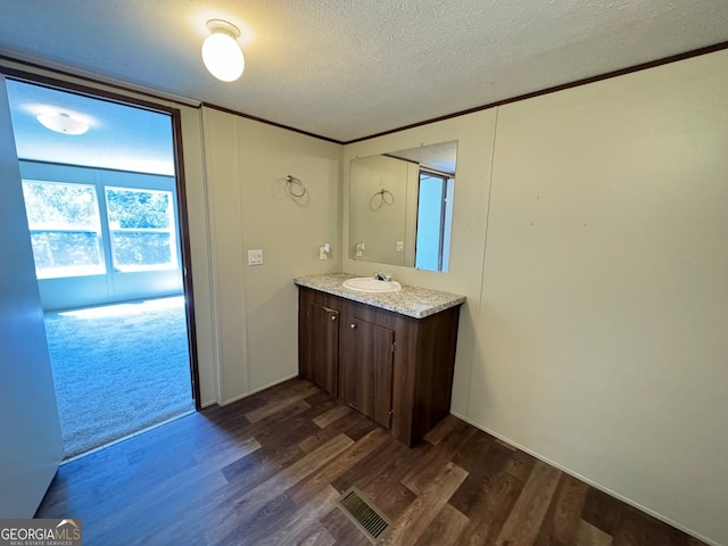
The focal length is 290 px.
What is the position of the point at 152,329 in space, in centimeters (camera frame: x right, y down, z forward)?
(-287, 77, 395)

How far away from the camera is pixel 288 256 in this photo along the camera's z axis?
2.59 m

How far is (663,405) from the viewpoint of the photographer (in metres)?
1.45

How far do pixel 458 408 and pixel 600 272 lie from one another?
1.35 m

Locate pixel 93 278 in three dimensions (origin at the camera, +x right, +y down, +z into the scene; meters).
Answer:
(-4.69, 0.09, 5.04)

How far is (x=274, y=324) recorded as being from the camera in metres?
2.57

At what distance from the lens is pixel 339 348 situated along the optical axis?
2.34m

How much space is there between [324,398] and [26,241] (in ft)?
6.89

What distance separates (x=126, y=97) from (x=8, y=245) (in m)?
1.07

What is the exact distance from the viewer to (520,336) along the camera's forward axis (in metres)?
1.88

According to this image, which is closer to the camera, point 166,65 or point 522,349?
point 166,65

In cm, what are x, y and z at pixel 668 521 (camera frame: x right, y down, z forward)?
(155, 126, 148)

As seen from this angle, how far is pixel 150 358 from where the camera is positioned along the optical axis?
3.06 meters

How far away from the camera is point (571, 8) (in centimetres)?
105

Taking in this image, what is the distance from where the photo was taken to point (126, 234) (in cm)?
533

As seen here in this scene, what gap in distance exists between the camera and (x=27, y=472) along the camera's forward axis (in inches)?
52.4

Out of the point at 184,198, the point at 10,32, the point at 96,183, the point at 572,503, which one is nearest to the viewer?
the point at 10,32

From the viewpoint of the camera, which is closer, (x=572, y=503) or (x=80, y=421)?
(x=572, y=503)

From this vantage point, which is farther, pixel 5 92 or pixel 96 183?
pixel 96 183

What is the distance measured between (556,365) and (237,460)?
80.0 inches

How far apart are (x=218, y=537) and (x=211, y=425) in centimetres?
87

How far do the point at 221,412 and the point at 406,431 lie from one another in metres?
1.42

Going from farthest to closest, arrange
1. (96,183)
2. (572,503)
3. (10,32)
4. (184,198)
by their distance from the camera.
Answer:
(96,183) → (184,198) → (572,503) → (10,32)
